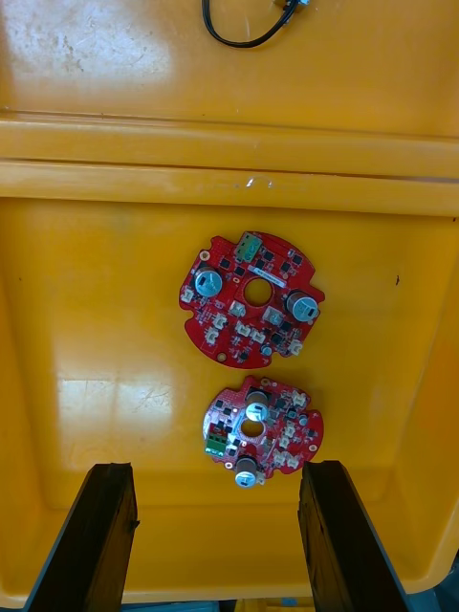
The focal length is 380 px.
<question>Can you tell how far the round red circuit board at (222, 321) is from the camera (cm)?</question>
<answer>24.4 cm</answer>
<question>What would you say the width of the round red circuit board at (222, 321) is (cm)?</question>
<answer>9.1 cm</answer>
